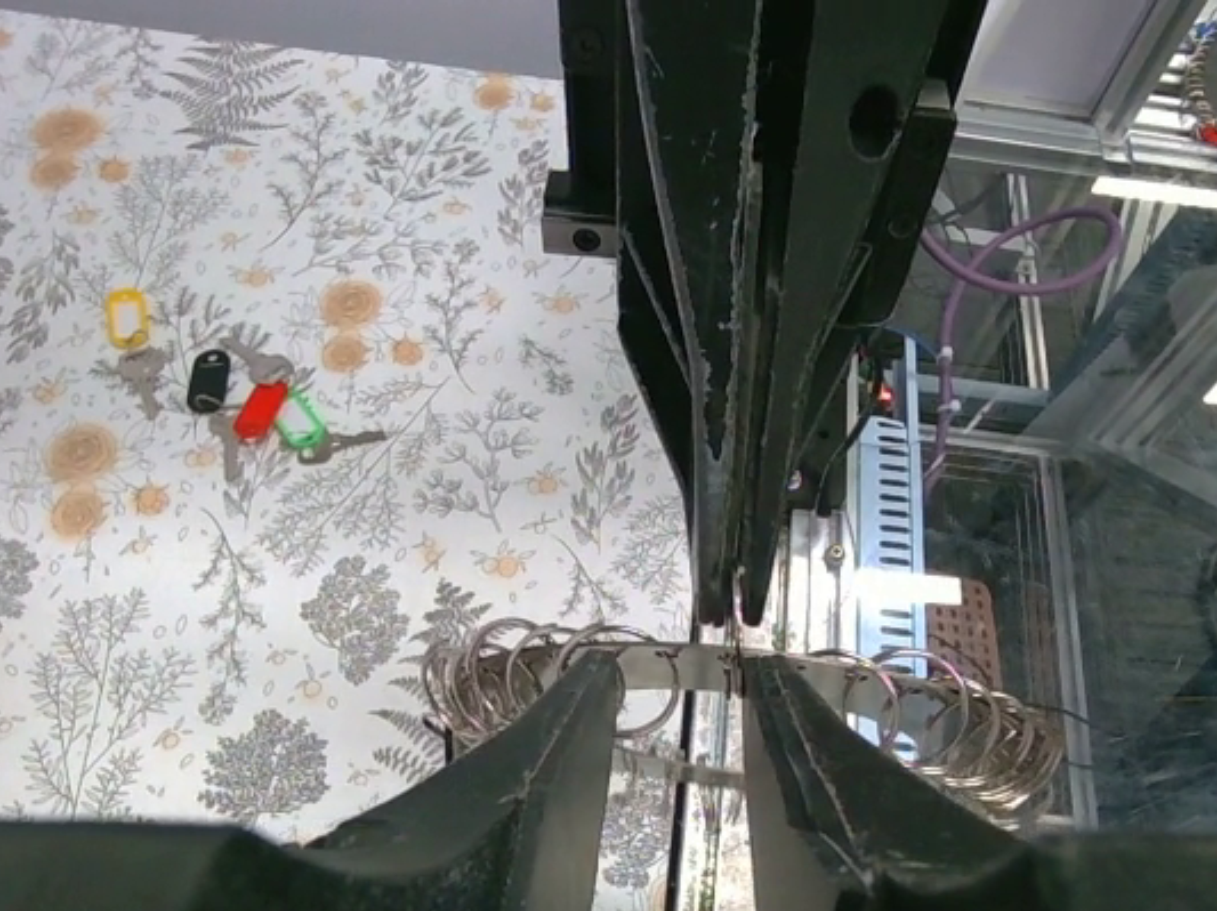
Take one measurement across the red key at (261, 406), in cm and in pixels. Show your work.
True size ≈ 4.0 cm
Edge pixels: (244, 441), (273, 384)
Size in the image = √((273 - 244)² + (441 - 384)²) = 64 px
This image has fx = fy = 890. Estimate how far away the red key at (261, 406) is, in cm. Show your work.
Distance = focal length × true size / size in the image = 890 × 4.0 / 64 = 55.6 cm
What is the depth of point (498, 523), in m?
0.519
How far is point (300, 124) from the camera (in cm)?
64.6
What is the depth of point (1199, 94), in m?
0.744
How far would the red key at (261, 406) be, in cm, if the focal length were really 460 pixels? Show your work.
Distance = focal length × true size / size in the image = 460 × 4.0 / 64 = 28.8 cm
